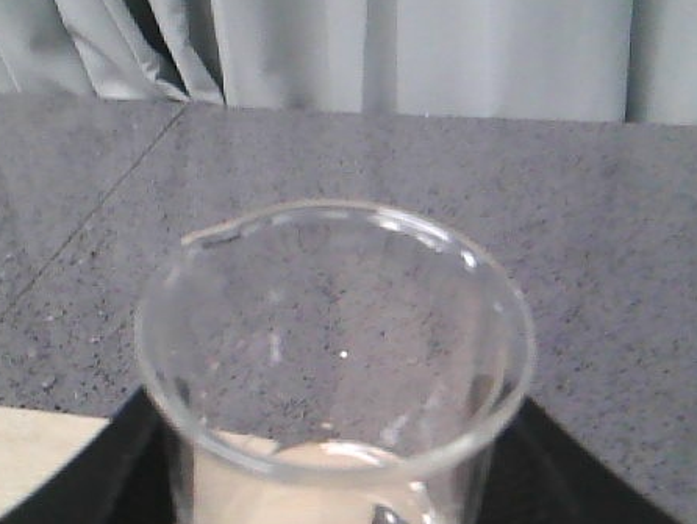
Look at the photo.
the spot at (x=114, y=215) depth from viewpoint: 45.6 centimeters.
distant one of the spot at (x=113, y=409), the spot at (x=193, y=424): The spot at (x=113, y=409).
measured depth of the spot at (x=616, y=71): 51.3 centimeters.
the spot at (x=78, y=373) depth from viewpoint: 34.5 centimeters.
